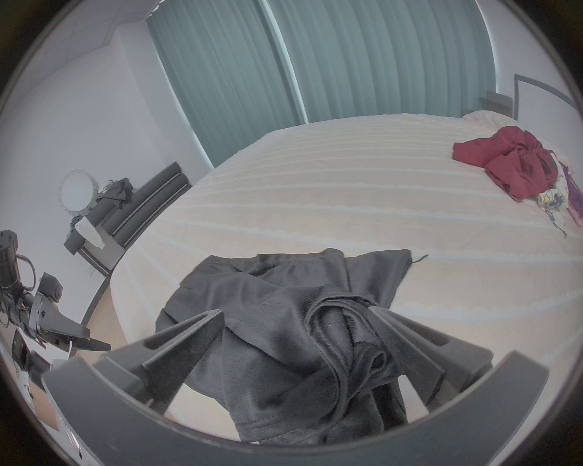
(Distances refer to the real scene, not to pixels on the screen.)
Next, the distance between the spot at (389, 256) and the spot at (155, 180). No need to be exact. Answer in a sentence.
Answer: The 3D distance between the spot at (389, 256) and the spot at (155, 180) comes to 2276 mm.
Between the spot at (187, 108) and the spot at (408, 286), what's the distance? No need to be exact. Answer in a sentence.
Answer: The distance from the spot at (187, 108) to the spot at (408, 286) is 2621 mm.
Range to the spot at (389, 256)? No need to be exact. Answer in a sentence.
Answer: In this image, the depth of the spot at (389, 256) is roughly 156 mm.
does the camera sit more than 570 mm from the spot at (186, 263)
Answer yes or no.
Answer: no
